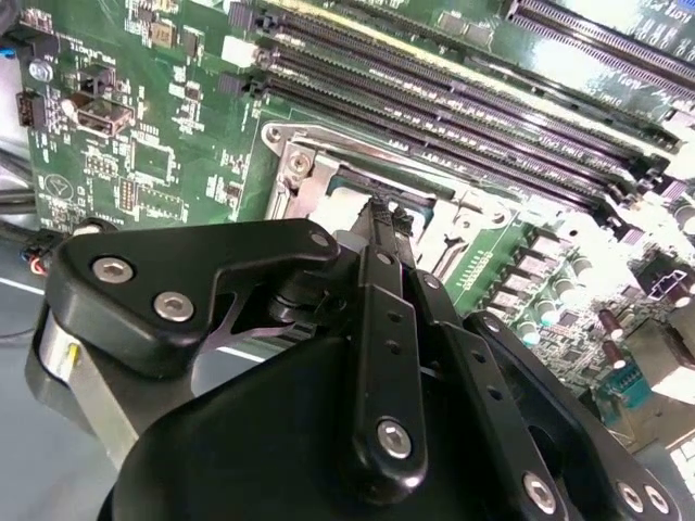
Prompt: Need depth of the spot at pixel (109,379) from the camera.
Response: 68 mm

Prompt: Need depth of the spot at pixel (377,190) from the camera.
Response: 167 mm

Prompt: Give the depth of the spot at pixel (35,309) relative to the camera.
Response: 208 mm

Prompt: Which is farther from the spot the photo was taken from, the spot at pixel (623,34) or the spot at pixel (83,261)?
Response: The spot at pixel (623,34)

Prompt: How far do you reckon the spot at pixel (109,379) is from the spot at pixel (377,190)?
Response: 120 mm

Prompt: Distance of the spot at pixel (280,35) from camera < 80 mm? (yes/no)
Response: No

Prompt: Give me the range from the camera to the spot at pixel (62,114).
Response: 167 mm

